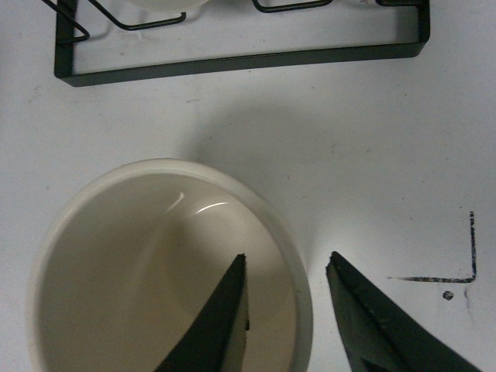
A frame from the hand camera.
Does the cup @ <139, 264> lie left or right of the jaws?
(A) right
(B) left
B
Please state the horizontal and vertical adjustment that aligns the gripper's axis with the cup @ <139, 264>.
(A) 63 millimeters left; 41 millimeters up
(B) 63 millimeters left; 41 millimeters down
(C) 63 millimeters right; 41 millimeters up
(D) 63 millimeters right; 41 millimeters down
B
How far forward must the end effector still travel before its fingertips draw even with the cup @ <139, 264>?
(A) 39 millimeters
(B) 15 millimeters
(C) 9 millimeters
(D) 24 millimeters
A
